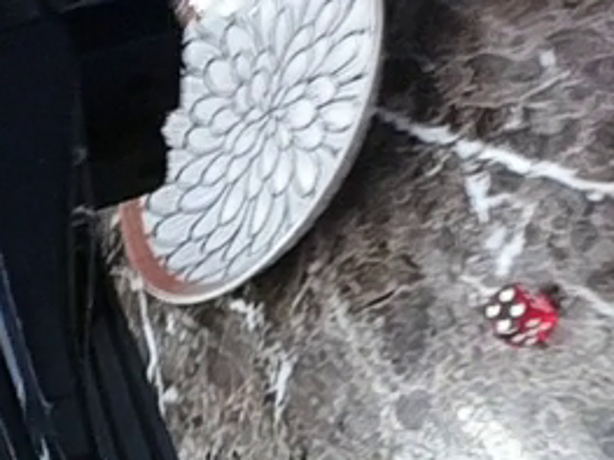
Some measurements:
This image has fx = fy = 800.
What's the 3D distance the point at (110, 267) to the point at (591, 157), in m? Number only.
0.344
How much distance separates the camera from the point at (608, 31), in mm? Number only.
264
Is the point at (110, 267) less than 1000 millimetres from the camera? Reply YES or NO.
YES
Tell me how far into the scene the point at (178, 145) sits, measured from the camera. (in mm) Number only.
450
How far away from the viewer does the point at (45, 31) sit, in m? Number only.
0.123
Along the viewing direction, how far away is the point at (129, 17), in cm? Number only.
14.8
